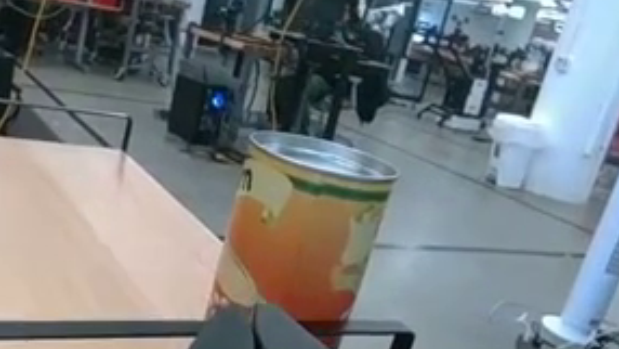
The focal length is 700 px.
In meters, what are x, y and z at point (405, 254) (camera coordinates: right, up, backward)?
(0.517, -0.454, -4.086)

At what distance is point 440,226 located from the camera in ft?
15.326

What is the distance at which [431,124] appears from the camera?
5878mm

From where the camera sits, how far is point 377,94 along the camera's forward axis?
5307 millimetres

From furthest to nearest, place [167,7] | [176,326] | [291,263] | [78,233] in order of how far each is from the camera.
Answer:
1. [167,7]
2. [78,233]
3. [291,263]
4. [176,326]

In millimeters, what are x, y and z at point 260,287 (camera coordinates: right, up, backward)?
(-22, -49, -304)

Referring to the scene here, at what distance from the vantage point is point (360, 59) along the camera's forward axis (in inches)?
200.82

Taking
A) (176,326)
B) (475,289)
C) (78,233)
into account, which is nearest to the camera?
(176,326)

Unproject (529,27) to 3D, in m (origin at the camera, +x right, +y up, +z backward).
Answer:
(1.596, 1.090, -5.744)

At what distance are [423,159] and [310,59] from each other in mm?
1249

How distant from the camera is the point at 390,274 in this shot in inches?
146.25

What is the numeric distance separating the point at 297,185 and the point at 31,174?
29.7 centimetres

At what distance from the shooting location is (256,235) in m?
0.302

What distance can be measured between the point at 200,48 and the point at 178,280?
509.7cm

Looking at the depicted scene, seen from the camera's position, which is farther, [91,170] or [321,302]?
[91,170]

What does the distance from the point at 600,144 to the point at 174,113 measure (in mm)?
2894

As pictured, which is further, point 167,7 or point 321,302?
point 167,7

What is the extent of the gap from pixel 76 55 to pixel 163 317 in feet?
16.825

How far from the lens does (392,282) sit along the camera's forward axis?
3.582 metres

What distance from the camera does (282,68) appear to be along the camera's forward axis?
5.072 meters

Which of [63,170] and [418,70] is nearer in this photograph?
[63,170]

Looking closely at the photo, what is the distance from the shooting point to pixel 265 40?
16.765 feet

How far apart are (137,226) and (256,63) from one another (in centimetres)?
486.8
